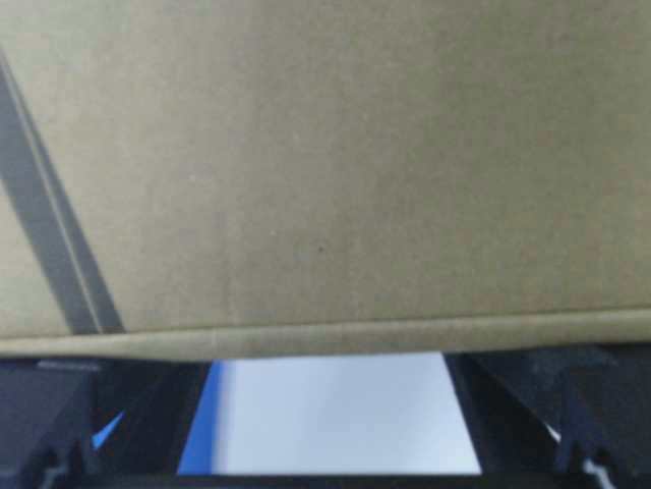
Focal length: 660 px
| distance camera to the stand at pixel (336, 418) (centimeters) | 33 |
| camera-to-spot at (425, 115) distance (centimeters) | 9 |
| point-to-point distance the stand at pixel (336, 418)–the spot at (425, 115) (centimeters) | 27 |
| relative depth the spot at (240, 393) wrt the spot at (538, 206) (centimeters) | 24 |
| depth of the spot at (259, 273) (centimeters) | 10 |
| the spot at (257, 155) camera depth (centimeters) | 9 |
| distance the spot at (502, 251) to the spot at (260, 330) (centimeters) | 4 |
